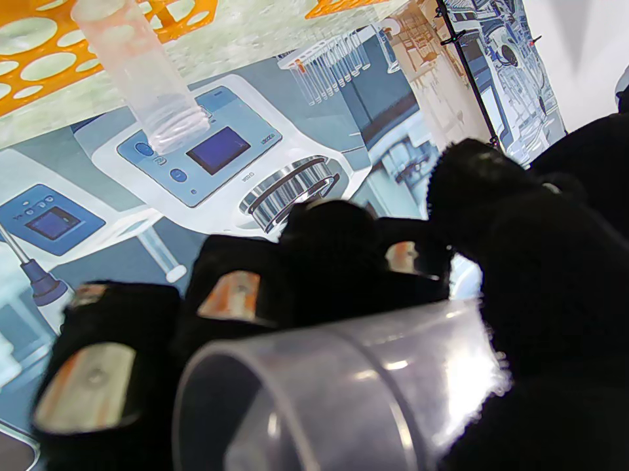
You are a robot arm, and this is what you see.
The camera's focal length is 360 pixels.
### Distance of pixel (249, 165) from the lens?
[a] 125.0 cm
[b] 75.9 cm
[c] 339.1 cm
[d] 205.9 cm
b

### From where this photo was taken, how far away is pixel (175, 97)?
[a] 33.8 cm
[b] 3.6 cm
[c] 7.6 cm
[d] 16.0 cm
d

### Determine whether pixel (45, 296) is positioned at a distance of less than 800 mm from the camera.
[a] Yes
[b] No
a

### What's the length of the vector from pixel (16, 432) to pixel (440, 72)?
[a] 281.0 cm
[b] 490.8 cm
a

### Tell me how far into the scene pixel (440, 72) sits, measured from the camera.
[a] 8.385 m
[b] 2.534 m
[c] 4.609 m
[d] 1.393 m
b

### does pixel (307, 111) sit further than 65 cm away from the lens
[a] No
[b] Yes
b

